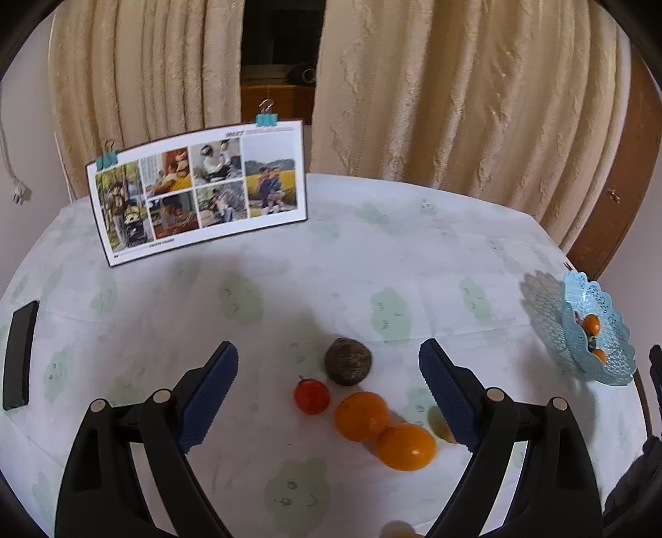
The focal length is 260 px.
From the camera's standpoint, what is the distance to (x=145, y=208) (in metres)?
0.248

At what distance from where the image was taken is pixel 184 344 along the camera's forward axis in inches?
7.98

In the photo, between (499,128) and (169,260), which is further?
(499,128)

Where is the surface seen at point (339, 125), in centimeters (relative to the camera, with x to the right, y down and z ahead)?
(2.7, -37.3, 56.5)

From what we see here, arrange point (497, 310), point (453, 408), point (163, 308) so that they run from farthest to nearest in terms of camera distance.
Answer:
point (497, 310)
point (163, 308)
point (453, 408)

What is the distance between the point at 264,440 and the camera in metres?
0.156

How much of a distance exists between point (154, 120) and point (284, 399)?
0.641 metres

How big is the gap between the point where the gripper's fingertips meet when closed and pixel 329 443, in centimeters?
9.7

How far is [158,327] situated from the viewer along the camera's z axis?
0.209 m

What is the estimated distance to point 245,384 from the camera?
186mm

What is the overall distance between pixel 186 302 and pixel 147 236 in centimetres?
11.7

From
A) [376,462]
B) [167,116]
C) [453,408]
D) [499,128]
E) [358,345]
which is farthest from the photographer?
[499,128]

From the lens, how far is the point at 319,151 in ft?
1.936

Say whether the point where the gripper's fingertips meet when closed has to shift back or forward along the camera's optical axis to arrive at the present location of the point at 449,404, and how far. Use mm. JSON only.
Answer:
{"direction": "back", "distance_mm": 53}

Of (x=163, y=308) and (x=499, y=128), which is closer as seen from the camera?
(x=163, y=308)

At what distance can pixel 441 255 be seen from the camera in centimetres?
33.5

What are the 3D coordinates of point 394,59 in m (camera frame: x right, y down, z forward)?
(0.144, -0.469, 0.398)

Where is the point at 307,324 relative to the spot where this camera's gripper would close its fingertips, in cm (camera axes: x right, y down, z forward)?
(-1.9, 1.3, 10.6)

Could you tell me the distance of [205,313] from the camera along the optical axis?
0.230m

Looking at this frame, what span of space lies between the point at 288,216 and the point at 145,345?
24.3 centimetres

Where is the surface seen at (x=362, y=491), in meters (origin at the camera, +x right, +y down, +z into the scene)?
(0.025, 0.158, 0.133)

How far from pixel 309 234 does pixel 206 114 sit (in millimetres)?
411

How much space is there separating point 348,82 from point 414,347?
0.590 m

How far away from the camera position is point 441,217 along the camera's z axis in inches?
16.12

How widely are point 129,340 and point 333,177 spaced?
38.1cm

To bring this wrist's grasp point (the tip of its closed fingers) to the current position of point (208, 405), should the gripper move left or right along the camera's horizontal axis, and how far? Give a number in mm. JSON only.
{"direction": "left", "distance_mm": 43}

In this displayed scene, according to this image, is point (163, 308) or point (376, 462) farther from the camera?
point (163, 308)
